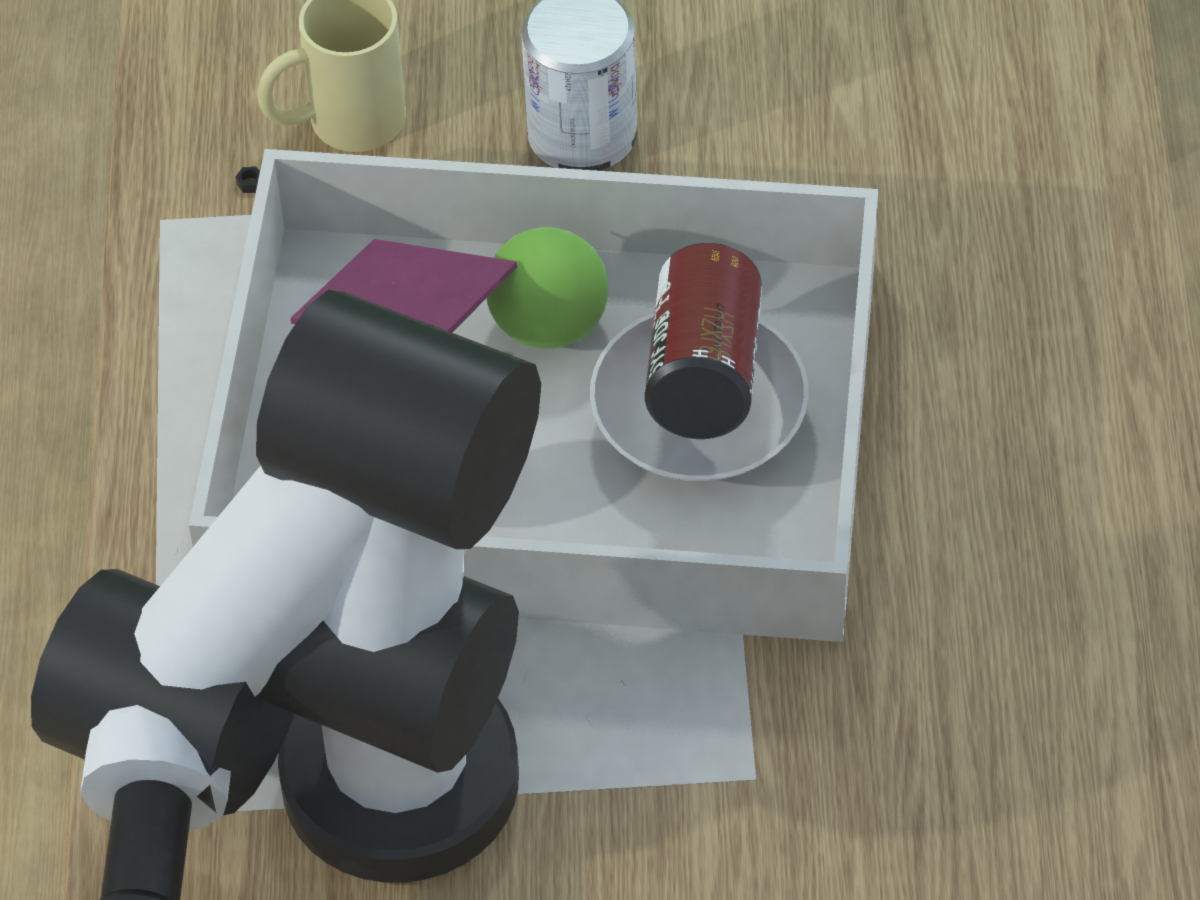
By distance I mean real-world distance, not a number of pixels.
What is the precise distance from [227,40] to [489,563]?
0.520 meters

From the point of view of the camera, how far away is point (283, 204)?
2.615 metres

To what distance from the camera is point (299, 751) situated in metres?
2.358

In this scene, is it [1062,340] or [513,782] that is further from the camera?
[1062,340]

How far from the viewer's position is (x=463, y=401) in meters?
2.090

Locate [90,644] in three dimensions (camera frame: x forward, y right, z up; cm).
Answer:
(224.9, -28.9, -11.0)

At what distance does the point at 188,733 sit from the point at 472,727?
0.539 feet

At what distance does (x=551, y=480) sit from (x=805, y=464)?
6.35 inches

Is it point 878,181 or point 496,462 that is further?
point 878,181

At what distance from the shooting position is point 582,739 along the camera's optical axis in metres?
2.400

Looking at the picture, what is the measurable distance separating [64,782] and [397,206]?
32.10 inches

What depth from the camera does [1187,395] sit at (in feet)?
8.336

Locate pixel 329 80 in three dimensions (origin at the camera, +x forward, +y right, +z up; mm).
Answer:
(2623, -179, 245)

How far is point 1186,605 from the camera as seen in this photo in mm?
2446

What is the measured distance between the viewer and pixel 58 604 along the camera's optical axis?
3.329 metres

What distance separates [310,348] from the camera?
6.932ft

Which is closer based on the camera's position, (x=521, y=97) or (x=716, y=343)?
(x=716, y=343)
